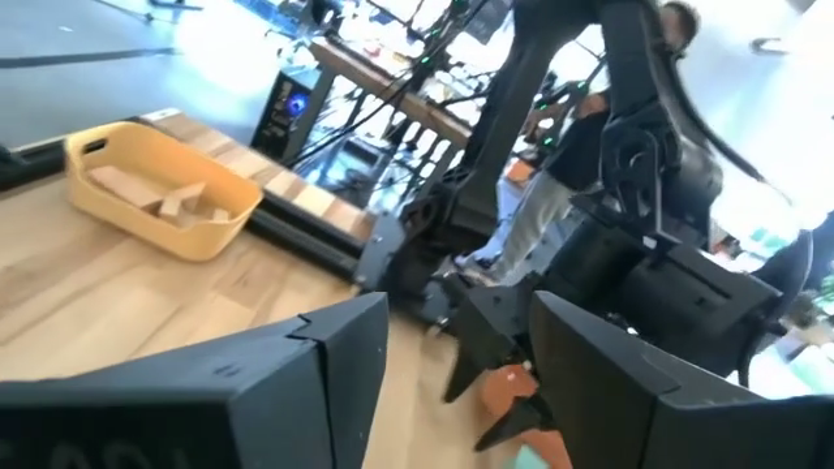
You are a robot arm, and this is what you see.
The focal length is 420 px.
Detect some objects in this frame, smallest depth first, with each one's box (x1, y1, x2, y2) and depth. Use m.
wooden workbench: [0, 109, 513, 469]; 0.317 m
wooden block: [87, 165, 163, 212]; 0.389 m
wooden block: [158, 195, 182, 224]; 0.396 m
wooden block: [167, 182, 206, 211]; 0.420 m
yellow plastic basket: [65, 122, 263, 262]; 0.430 m
wooden workbench: [309, 38, 470, 149]; 1.553 m
black computer tower: [252, 68, 321, 163]; 2.267 m

